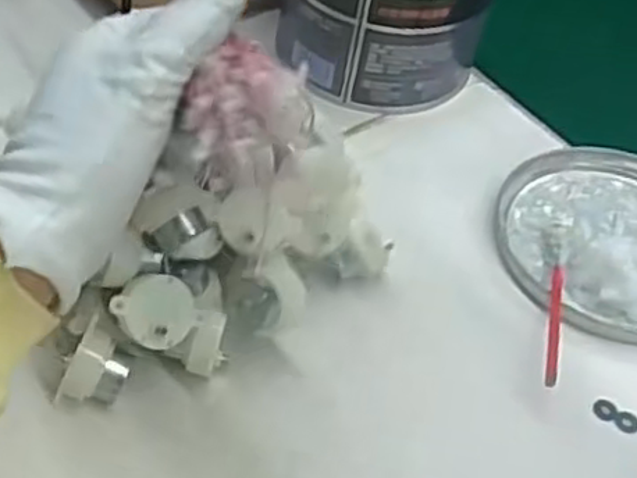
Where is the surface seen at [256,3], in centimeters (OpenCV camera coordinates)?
(-4.0, -15.2, 57.8)

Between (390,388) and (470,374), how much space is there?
41 mm

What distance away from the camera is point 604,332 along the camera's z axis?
0.47m

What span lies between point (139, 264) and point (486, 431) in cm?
17.4

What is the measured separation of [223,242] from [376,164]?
138 millimetres

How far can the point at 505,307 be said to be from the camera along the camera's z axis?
468mm

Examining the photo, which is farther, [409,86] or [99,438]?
[409,86]

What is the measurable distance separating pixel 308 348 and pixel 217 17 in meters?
0.18

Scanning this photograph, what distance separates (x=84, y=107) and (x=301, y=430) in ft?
0.59

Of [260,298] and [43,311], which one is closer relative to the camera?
[43,311]

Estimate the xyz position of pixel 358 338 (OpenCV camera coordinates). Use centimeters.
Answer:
(1.9, 4.8, 44.4)

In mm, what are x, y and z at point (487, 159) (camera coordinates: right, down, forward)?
(96, -46, 531)

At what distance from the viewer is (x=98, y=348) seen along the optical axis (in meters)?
0.39

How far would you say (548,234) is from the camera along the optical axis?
0.50m

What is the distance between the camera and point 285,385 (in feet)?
1.39

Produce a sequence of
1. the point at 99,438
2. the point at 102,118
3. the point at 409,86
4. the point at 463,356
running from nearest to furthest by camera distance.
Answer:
1. the point at 102,118
2. the point at 99,438
3. the point at 463,356
4. the point at 409,86

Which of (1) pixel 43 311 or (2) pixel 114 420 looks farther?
(2) pixel 114 420

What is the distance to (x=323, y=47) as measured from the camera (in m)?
0.54

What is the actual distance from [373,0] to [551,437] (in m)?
0.25

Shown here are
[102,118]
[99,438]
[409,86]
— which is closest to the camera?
[102,118]

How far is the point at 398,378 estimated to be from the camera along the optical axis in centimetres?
43.3

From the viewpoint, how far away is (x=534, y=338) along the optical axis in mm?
457

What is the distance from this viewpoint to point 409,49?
52.3 centimetres
